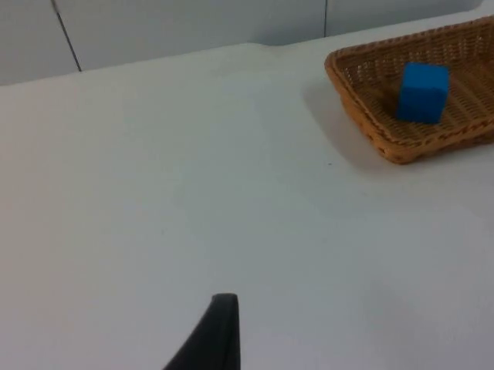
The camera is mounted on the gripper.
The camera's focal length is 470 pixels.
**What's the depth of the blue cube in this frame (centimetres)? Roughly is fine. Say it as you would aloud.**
Fifty-six centimetres.

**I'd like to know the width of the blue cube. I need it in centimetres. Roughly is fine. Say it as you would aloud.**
Five centimetres.

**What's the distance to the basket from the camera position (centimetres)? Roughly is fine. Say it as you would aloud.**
Sixty-three centimetres.

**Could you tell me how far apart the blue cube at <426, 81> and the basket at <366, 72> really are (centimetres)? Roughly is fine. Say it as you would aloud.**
Ten centimetres.

